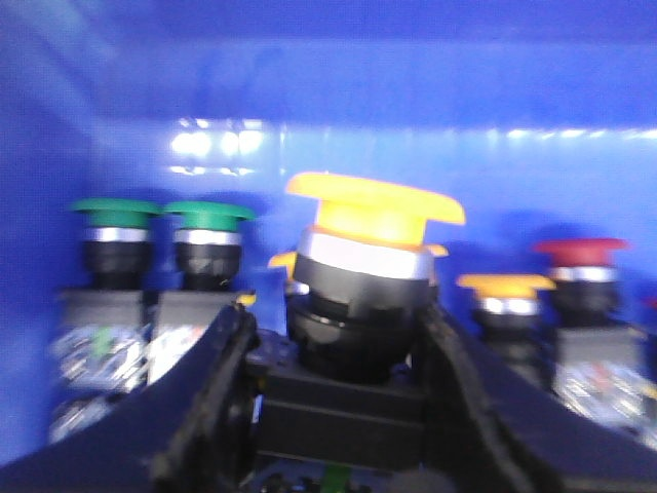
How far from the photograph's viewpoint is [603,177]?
249 mm

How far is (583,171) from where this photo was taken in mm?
249

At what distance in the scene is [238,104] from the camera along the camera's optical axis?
252 mm

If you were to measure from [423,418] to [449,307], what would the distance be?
0.134 m

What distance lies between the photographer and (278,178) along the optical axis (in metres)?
0.247

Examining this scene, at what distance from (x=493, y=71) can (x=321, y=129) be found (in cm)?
9.2

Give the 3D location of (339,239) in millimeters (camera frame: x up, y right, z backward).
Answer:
(-4, 2, -110)

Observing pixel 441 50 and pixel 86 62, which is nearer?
pixel 86 62

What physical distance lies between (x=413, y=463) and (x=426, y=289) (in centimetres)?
3.8

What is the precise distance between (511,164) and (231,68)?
0.148 meters

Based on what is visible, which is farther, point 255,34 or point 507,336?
point 255,34

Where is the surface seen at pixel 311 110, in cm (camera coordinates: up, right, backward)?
(5.7, -0.9, -25.3)

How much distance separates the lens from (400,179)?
0.249m

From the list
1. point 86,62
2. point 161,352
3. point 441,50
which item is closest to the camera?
point 161,352

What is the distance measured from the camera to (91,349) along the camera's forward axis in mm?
205

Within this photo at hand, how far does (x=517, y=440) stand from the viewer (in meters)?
0.070

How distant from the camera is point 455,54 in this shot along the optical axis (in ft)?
0.840

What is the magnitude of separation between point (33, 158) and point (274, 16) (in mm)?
119

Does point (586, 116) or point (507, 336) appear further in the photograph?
point (586, 116)

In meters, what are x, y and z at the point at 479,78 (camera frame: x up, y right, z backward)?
(0.073, 0.076, -0.255)

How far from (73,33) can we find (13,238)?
0.096 meters

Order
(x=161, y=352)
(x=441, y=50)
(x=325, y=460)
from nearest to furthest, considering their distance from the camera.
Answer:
1. (x=325, y=460)
2. (x=161, y=352)
3. (x=441, y=50)

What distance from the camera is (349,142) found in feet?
0.824
